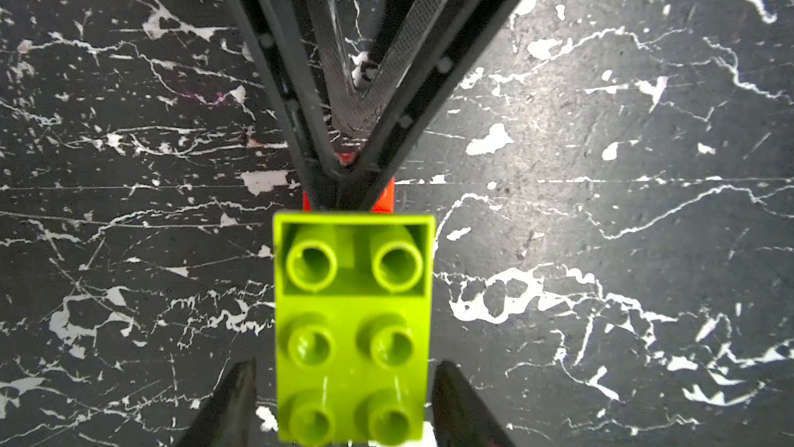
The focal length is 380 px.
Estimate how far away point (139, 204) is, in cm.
17.2
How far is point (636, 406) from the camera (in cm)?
19.1
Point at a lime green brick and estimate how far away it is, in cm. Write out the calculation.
Location: (353, 261)
Opposite edges: (276, 329), (429, 329)
Span in the image = 429 - 276 = 153 px
Physical span ≈ 3.1 cm
Depth = focal length · physical span / span in the image = 380 · 3.1 / 153 = 7.7 cm
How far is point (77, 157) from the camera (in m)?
0.169
